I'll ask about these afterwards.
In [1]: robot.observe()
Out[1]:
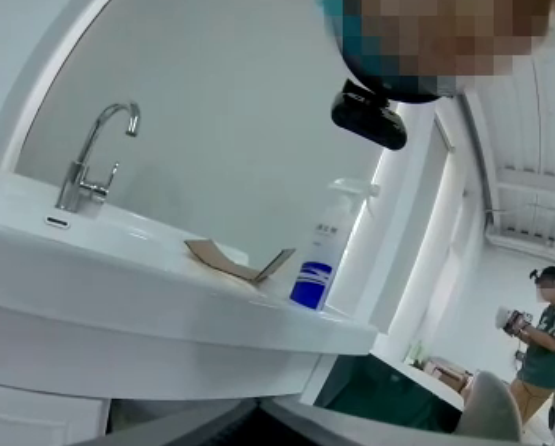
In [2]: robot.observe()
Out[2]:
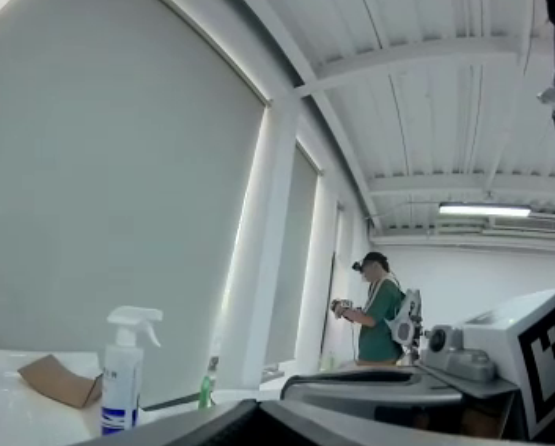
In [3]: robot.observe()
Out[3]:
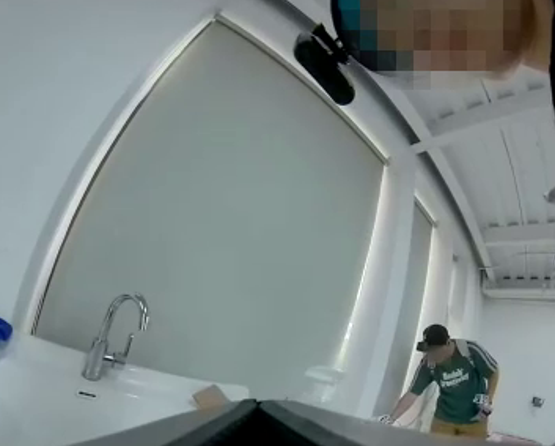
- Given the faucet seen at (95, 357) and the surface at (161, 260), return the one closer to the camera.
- the faucet seen at (95, 357)
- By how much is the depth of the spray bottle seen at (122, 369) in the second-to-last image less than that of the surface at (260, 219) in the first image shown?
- 79.4 cm
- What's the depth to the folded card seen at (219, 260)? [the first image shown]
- 59.4 cm
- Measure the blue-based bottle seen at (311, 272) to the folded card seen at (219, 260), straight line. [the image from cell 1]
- 29.8 cm
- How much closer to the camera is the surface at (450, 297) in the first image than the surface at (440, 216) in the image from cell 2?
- 101.3 cm
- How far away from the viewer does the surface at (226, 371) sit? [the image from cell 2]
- 115.4 cm
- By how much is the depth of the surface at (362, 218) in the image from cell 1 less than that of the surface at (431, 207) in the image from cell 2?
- 193.3 cm
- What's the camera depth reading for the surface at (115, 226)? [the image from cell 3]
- 76.0 cm
